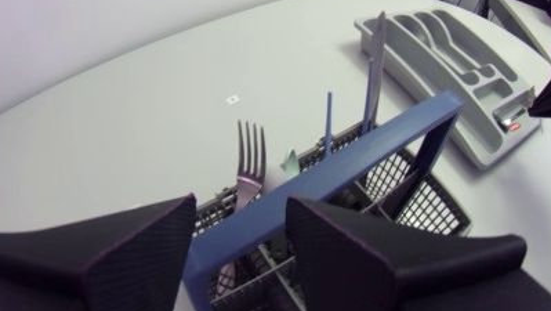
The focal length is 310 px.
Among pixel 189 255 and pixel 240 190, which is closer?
pixel 189 255

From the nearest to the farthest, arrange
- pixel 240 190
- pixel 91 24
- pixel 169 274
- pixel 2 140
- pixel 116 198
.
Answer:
pixel 169 274 < pixel 240 190 < pixel 116 198 < pixel 2 140 < pixel 91 24

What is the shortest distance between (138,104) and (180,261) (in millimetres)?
453

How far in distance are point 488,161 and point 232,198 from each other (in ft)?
1.20

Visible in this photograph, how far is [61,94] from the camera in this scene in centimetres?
50.1

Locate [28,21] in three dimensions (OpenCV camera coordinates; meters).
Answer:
(-0.459, -0.242, 0.409)

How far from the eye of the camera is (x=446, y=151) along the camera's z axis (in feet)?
1.41

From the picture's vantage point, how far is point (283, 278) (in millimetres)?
234

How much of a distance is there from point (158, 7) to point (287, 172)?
1.701ft

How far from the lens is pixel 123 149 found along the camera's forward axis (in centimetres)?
42.3

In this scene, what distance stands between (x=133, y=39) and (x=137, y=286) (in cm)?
65.1

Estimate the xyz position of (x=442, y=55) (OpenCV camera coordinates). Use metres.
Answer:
(0.344, -0.189, 0.547)

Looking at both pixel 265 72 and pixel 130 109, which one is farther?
pixel 265 72

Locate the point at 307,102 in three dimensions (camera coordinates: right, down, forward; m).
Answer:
(0.051, -0.082, 0.488)

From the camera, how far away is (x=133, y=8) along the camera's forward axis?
53.9cm

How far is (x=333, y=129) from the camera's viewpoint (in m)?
0.45

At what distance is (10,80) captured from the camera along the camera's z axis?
0.46 m

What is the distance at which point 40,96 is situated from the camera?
500 mm

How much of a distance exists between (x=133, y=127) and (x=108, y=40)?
0.25 m

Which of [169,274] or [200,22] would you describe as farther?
[200,22]

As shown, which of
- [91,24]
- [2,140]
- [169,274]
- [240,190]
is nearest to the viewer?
[169,274]

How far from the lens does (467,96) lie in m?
0.45

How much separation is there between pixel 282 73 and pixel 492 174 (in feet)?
1.29
